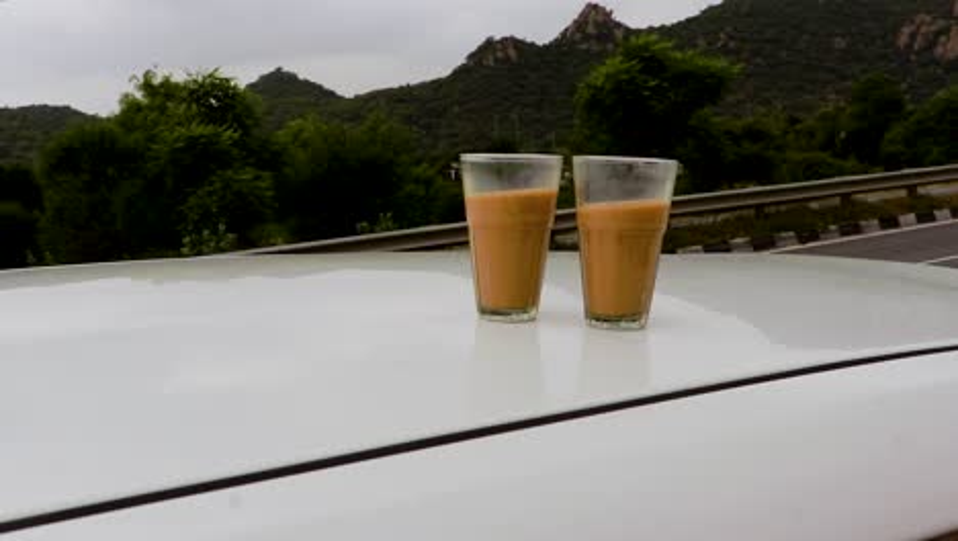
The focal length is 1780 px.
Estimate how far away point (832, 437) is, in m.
1.157
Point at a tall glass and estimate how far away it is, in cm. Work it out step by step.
Position in the image: (621, 234)
Edges: (615, 326), (625, 158)
Size in the image = √((625 - 615)² + (326 - 158)²) = 168 px
True size ≈ 11.6 cm
Depth = focal length × true size / size in the image = 1780 × 11.6 / 168 = 122.9 cm
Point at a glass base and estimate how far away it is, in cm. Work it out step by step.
Position in the image: (617, 322)
Edges: (586, 320), (645, 322)
Size in the image = √((645 - 586)² + (322 - 320)²) = 59 px
True size ≈ 4.1 cm
Depth = focal length × true size / size in the image = 1780 × 4.1 / 59 = 123.7 cm
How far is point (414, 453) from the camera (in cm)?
113.0
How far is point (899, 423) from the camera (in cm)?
116.5
